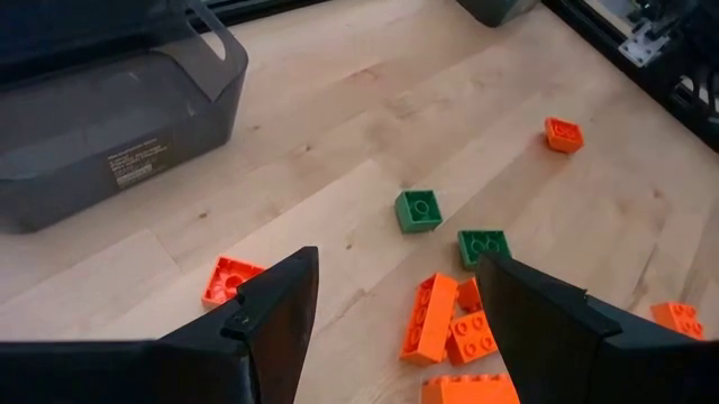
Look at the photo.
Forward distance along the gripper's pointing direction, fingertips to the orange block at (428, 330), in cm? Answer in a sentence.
Moving straight along its axis, the tool tip reaches the level of the orange block at (428, 330) after 12.0 cm.
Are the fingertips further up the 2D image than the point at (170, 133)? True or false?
False.
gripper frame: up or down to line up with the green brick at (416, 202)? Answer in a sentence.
In the gripper's own frame, pointing straight at the green brick at (416, 202) requires the gripper to move down.
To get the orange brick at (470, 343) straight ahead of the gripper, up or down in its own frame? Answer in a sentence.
In gripper coordinates, pointing straight at the orange brick at (470, 343) requires the gripper to move down.
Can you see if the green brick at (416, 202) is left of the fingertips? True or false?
False.
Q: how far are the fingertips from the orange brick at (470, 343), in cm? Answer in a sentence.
From the fingertips, the distance to the orange brick at (470, 343) comes to 20.2 cm.
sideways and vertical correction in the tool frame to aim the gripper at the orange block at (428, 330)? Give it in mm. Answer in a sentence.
In the end effector's frame, pointing the fingers straight at the orange block at (428, 330) calls for a shift of 37 mm right and 119 mm down.
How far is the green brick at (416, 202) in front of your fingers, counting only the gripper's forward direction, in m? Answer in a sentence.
The green brick at (416, 202) lies ahead of the gripper tips, along the gripper axis, by 0.214 m.
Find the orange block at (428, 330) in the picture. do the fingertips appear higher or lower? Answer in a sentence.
The fingertips are higher in the picture.
